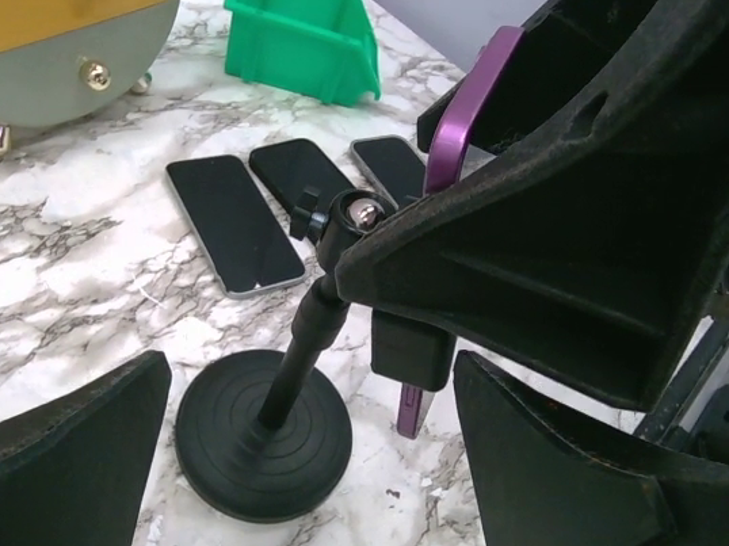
If the purple-edged phone seen at column 449, row 147 were picked up and set down at the stand seen at column 263, row 428, it would have traveled across the image to the left.
Vertical direction in the photo, the stand seen at column 263, row 428 to the glossy dark phone seen at column 290, row 167: up.
Direction to move the gripper sideways, toward the glossy dark phone seen at column 290, row 167: left.
the depth move for the glossy dark phone seen at column 290, row 167 to reach the purple-edged phone seen at column 449, row 147, relative to the camera, is closer
With the stand seen at column 263, row 428 as reference, camera depth of the glossy dark phone seen at column 290, row 167: farther.
In this shot, the vertical image direction of the purple-edged phone seen at column 449, row 147 with respect to the stand seen at column 263, row 428 is up.
